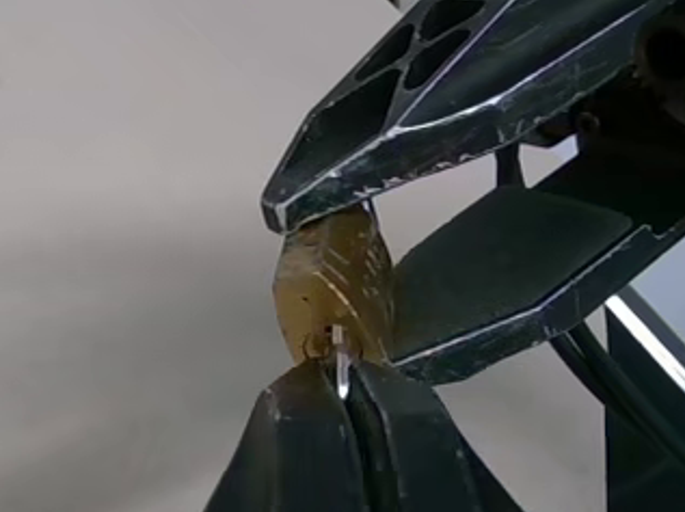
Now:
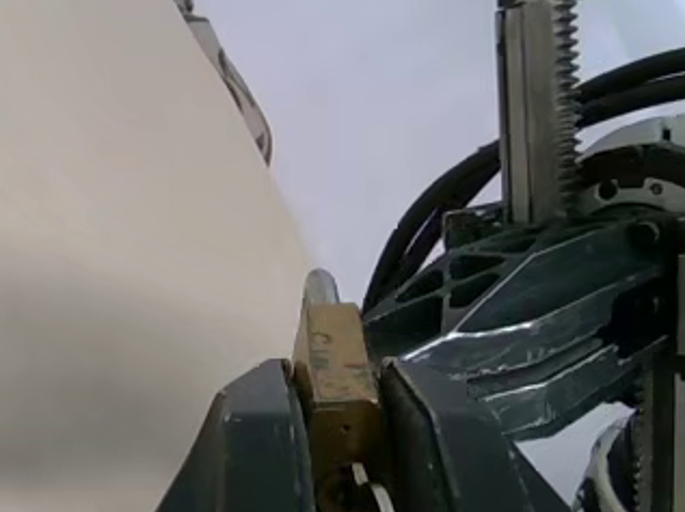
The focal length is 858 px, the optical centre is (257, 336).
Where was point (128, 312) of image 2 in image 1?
hidden
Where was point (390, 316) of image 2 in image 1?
moved
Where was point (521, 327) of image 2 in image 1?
moved
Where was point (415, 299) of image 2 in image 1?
moved
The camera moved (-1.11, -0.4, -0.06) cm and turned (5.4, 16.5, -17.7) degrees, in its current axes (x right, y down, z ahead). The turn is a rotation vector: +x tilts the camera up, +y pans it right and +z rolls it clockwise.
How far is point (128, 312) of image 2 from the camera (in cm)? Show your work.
Same point in image 1: hidden, so can't triangulate
Depth ~ 37.9 cm
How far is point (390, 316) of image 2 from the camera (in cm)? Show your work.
Same point in image 1: it moved, so can't triangulate
Depth ~ 13.4 cm
